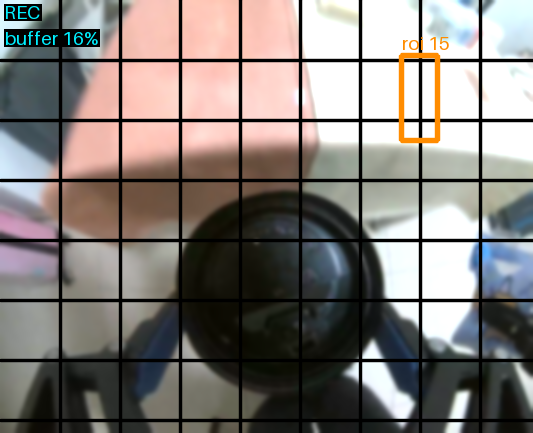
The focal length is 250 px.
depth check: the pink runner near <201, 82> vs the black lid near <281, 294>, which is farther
the pink runner

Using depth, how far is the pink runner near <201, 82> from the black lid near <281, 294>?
about 20.1 cm

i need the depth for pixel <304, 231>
about 10.5 cm

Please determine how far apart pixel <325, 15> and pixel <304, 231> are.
about 30.3 cm

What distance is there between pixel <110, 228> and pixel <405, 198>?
about 41.6 cm

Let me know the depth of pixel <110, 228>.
about 29.5 cm

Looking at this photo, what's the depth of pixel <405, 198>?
about 32.2 cm

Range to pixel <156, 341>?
about 7.9 cm

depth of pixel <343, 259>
about 10.2 cm

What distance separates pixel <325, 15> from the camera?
about 23.9 cm

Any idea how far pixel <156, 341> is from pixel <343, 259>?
about 8.3 cm

